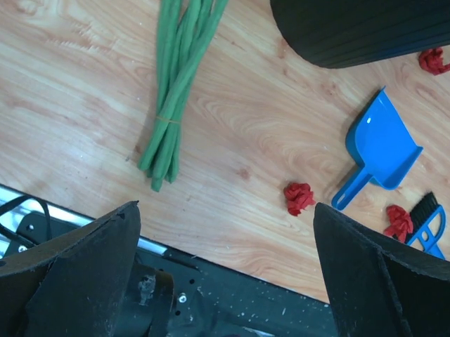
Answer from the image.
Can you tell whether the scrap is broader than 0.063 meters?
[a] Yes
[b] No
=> b
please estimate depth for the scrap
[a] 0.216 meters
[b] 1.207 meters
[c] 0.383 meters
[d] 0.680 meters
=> c
